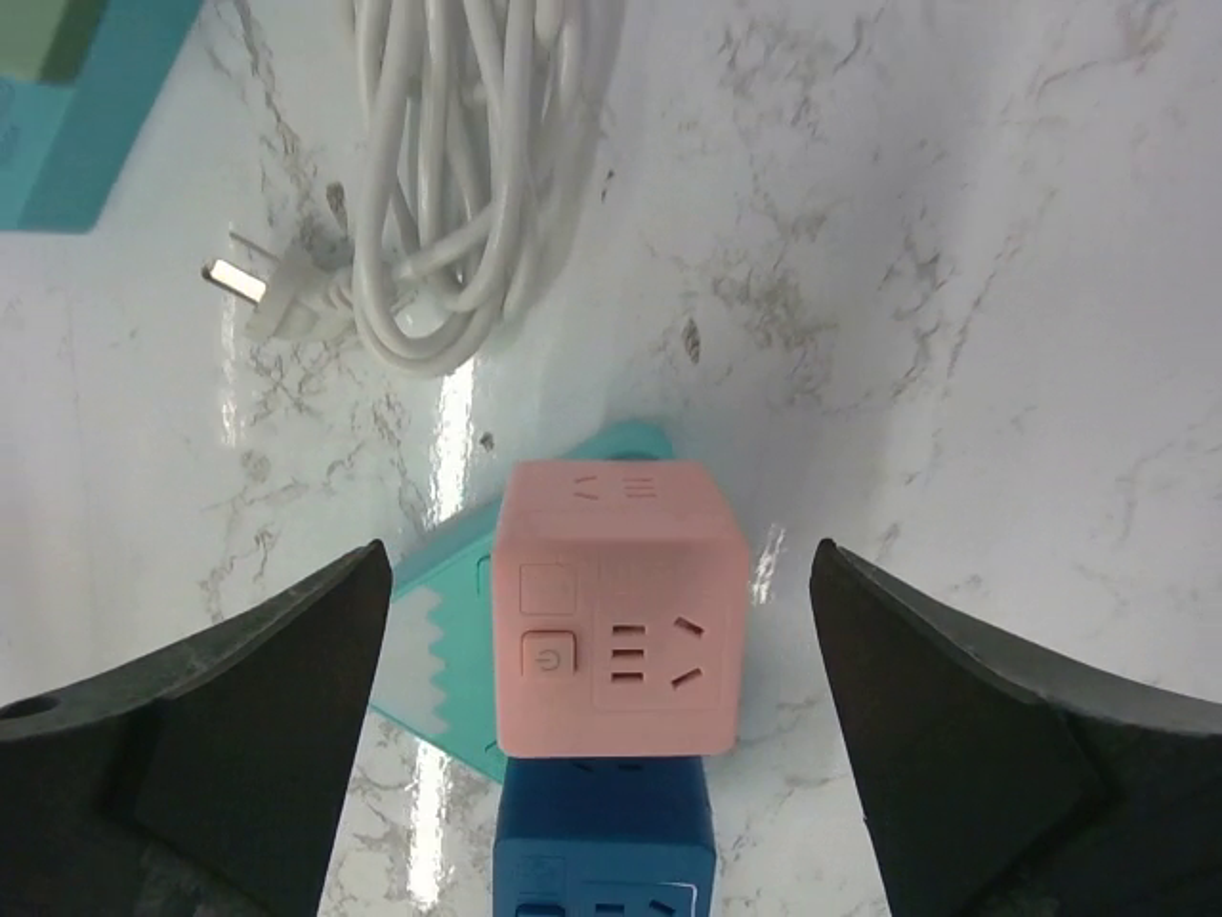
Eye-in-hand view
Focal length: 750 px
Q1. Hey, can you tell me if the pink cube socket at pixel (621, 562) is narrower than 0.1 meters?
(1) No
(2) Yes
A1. (2) Yes

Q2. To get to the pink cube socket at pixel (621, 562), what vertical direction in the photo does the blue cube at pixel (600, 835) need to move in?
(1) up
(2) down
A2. (1) up

